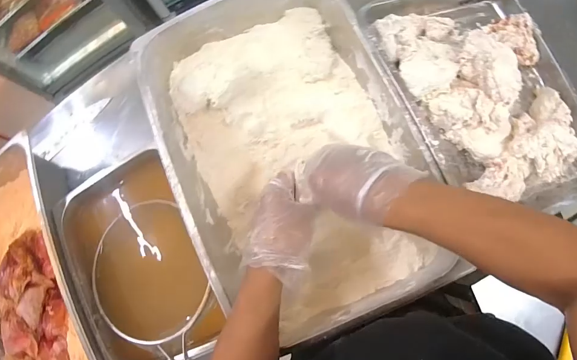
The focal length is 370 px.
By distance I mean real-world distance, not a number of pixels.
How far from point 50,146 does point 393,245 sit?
2.327 ft

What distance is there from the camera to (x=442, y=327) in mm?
333

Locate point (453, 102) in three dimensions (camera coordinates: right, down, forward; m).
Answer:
(0.210, -0.109, 0.445)

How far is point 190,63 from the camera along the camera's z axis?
1.958 feet

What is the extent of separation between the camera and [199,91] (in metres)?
0.573

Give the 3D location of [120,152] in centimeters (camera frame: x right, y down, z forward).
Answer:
(-32.2, -6.4, 66.3)

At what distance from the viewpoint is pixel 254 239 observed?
43.2 cm

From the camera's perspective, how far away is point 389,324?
0.367m

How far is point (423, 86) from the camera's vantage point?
455 millimetres

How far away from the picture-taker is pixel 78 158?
0.667m

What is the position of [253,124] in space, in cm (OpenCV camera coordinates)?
(-5.7, -9.1, 59.3)

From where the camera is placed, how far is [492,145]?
448 mm

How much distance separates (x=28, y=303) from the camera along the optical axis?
0.535 m

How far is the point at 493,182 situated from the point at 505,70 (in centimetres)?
16.7
